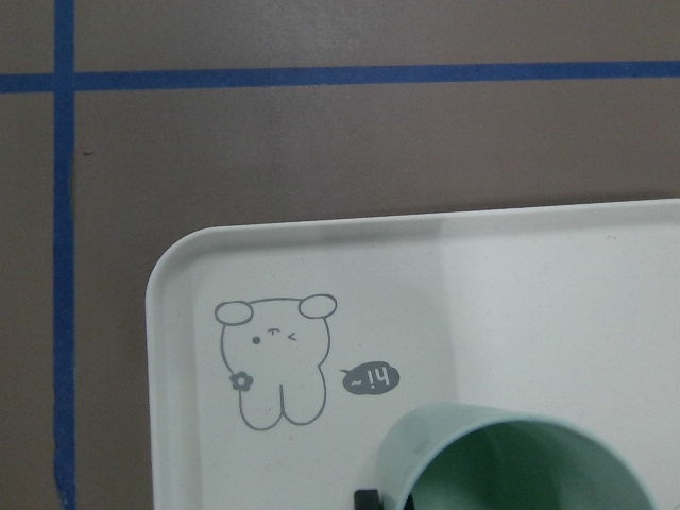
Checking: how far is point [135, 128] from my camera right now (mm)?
Approx. 249 mm.

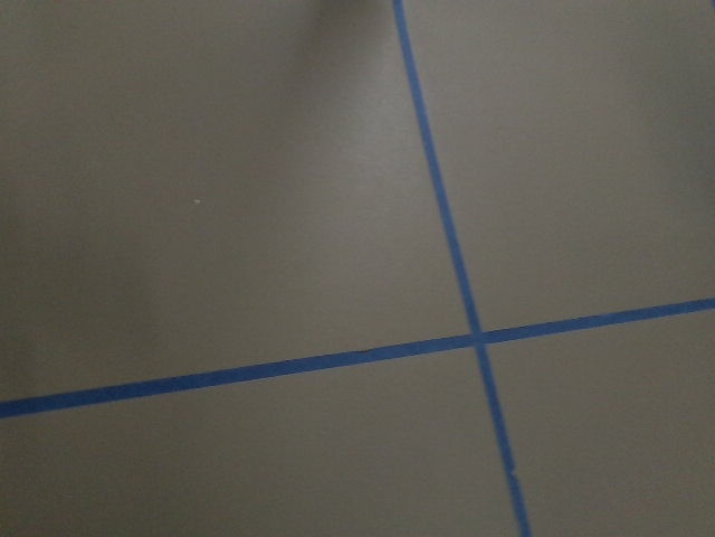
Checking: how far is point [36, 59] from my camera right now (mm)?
Approx. 394 mm.

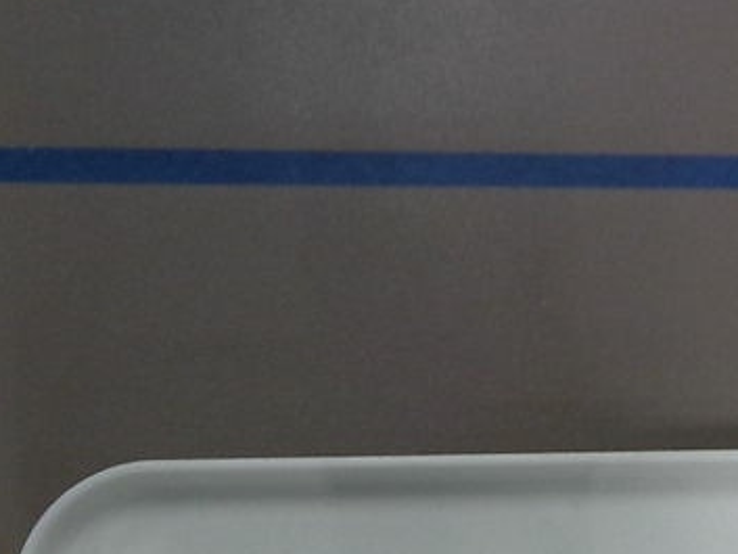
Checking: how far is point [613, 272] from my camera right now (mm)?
Approx. 277 mm.

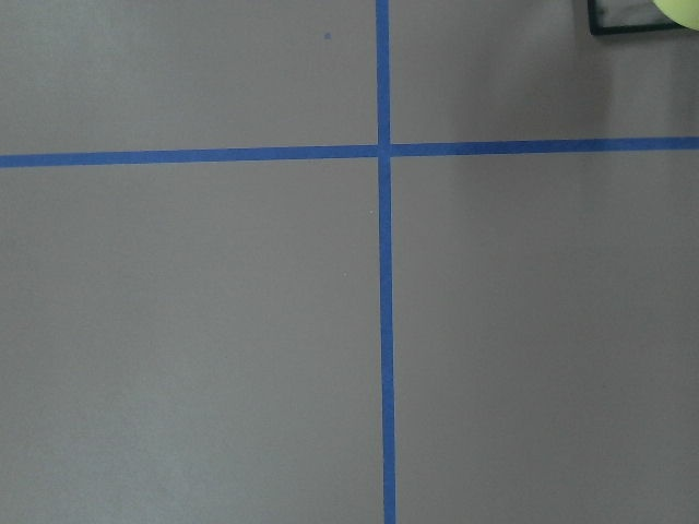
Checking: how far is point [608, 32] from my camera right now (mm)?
Approx. 391 mm.

